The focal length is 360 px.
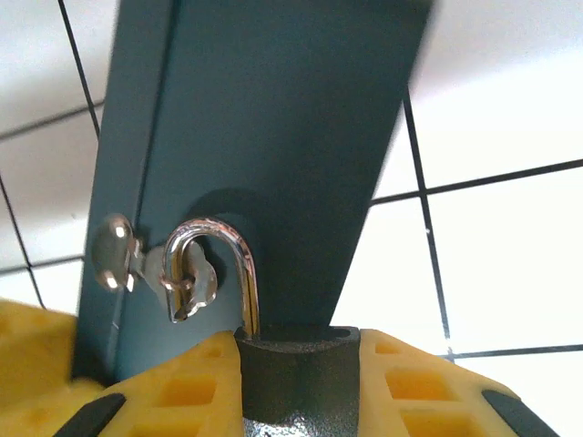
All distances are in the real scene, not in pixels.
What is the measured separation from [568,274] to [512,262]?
2.8 centimetres

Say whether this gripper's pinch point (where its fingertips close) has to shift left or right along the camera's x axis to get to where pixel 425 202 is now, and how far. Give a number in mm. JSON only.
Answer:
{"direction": "right", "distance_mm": 74}

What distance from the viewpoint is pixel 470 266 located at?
202 mm

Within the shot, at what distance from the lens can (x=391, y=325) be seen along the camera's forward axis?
22.0 cm

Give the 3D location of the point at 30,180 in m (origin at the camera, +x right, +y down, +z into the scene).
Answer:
(-0.196, -0.031, 0.268)

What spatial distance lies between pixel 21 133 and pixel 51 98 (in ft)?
0.129

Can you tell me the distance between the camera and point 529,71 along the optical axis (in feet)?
0.583

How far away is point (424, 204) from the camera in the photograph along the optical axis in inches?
7.95

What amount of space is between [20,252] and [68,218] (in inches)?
2.36

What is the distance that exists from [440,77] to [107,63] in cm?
20.6

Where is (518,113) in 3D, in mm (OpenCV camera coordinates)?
(116, -56, 182)

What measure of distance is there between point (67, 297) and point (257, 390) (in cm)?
26.3

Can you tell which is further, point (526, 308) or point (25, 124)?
point (25, 124)

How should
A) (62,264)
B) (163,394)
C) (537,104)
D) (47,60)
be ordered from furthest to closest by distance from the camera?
(62,264) → (47,60) → (537,104) → (163,394)

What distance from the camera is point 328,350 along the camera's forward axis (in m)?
0.079

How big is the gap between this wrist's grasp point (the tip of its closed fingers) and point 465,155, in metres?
0.152

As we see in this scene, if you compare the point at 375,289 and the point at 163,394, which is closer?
the point at 163,394

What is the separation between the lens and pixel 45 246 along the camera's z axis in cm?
27.6

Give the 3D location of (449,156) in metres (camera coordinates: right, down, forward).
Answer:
(0.086, -0.036, 0.194)

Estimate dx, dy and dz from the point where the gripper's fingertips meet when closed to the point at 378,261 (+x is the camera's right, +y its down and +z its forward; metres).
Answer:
(0.050, -0.011, 0.121)

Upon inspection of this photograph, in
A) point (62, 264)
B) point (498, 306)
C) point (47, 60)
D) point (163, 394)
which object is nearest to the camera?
point (163, 394)

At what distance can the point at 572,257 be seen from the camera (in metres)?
0.188

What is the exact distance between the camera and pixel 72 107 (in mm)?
247

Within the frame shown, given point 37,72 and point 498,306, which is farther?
point 37,72

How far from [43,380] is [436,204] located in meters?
0.196

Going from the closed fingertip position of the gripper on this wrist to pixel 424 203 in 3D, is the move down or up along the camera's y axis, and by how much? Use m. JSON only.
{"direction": "up", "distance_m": 0.045}

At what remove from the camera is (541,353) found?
0.201m
